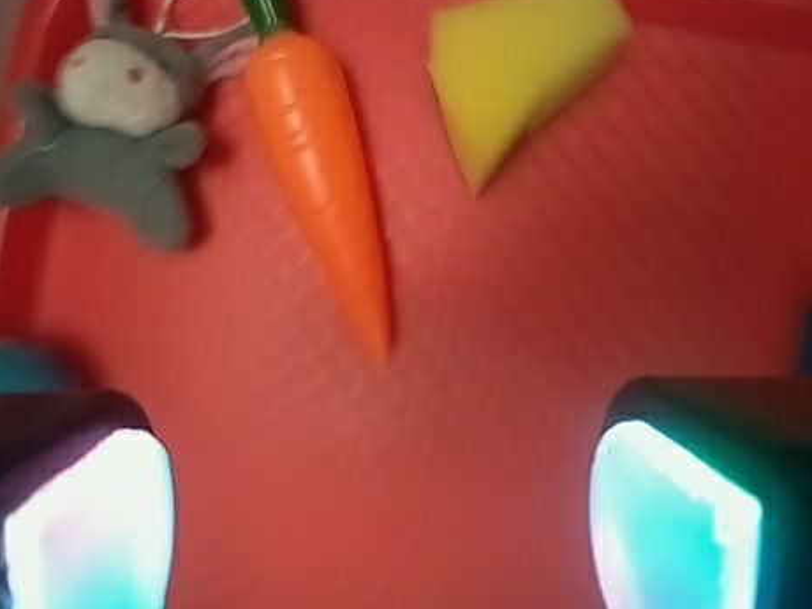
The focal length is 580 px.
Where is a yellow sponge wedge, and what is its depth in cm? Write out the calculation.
Pixel: (518, 60)
Edge pixels: (460, 4), (561, 107)
Size in pixels = √((561 − 460)² + (107 − 4)²) = 144 px
Actual size ≈ 3.9 cm
Distance from the camera = focal length × actual size / size in pixels = 580 × 3.9 / 144 = 15.7 cm
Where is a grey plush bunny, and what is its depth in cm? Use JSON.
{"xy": [110, 127], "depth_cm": 16.3}
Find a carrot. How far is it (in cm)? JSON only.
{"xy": [323, 176], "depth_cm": 16.5}
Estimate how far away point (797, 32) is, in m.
0.161
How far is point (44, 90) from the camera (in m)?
0.164
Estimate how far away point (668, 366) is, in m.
0.165
